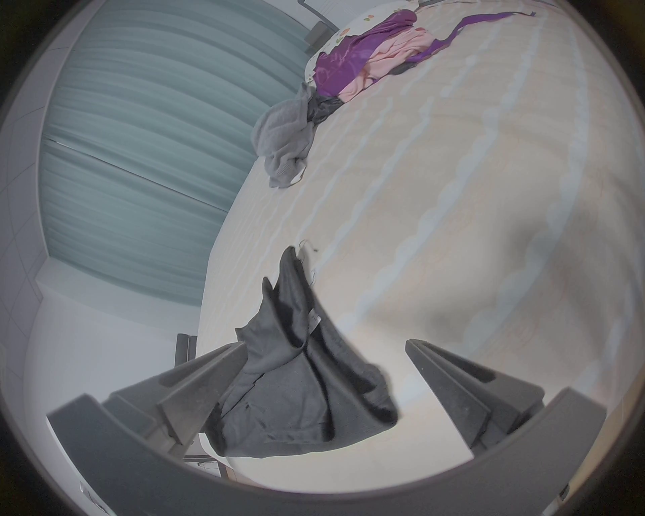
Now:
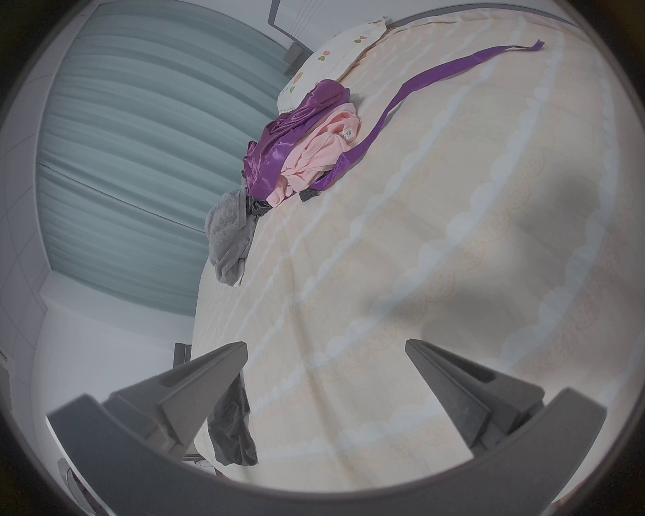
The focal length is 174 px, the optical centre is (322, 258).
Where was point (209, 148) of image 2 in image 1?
[227, 117]
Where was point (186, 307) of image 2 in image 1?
[191, 296]
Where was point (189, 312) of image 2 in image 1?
[194, 301]
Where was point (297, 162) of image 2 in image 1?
[390, 48]
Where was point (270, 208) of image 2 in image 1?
[341, 104]
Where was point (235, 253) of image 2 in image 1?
[295, 149]
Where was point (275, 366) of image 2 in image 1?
[434, 163]
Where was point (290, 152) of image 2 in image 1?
[380, 44]
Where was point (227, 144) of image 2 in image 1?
[247, 114]
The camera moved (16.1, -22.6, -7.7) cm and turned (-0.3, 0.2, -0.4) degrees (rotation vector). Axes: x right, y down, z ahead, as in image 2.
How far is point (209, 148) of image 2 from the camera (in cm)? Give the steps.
In image 1: (227, 117)
Lens distortion: too large to triangulate
Estimated depth ≈ 105.9 cm
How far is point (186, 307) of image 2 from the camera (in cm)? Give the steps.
In image 1: (191, 296)
Lens distortion: too large to triangulate
Estimated depth ≈ 209.8 cm
